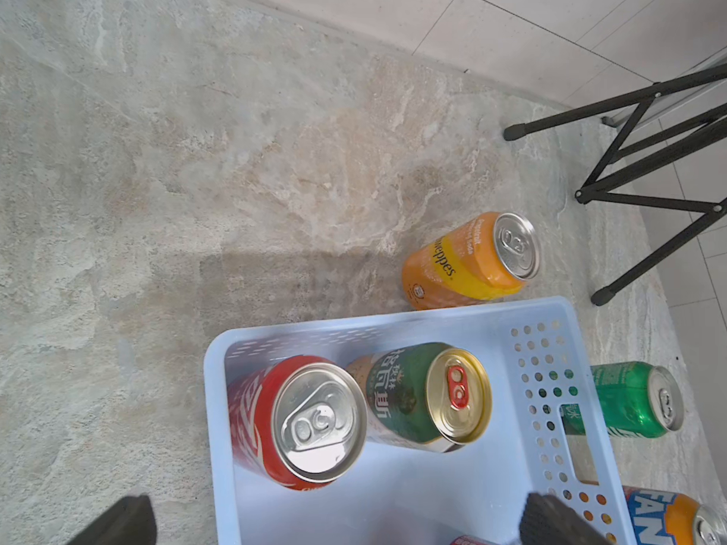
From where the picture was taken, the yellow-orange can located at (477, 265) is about 304 mm away.
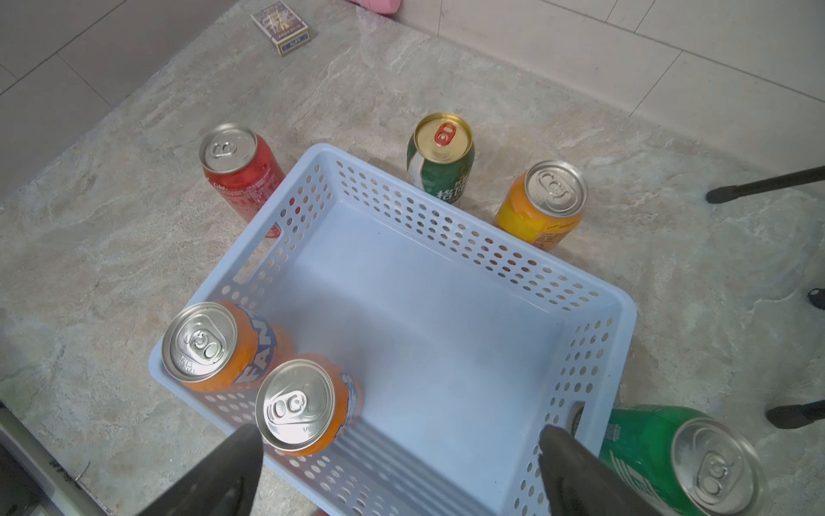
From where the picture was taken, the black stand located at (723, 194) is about 355 mm away.
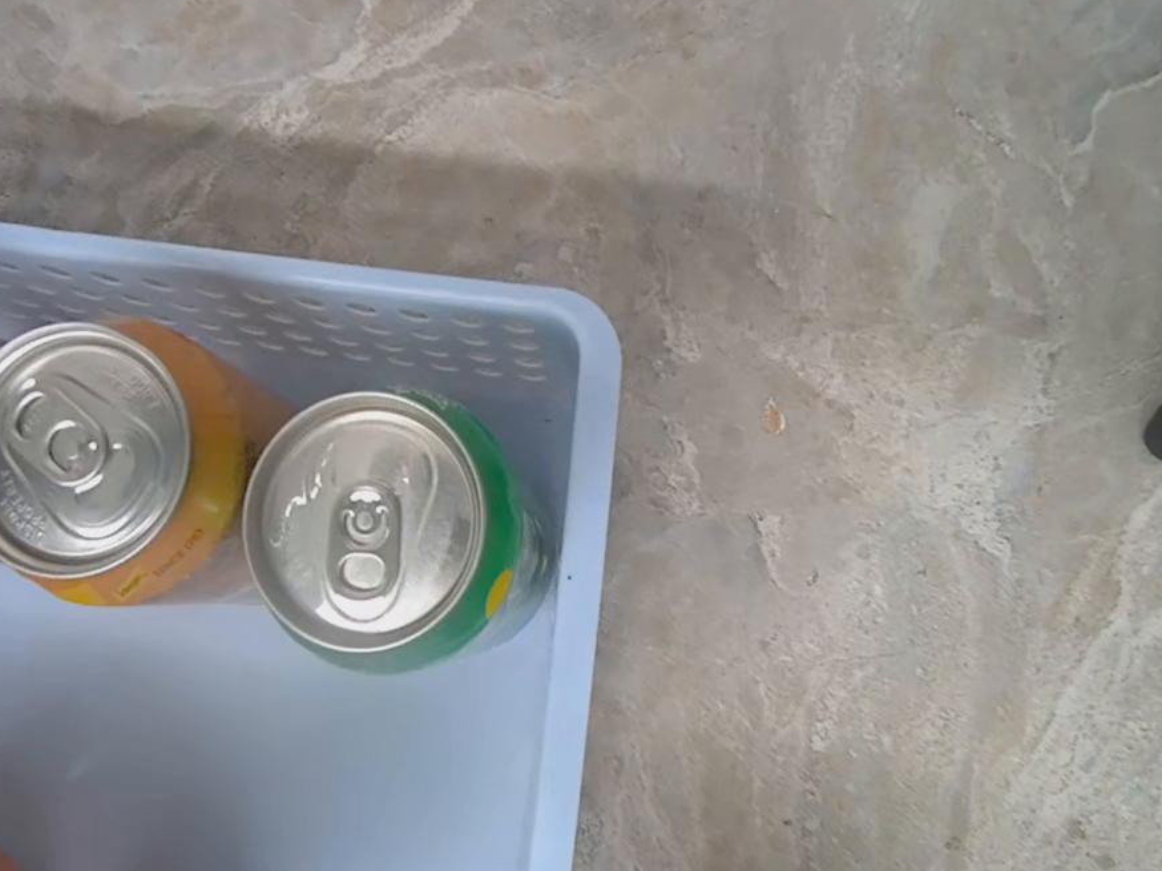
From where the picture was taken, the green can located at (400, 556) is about 201 mm away.
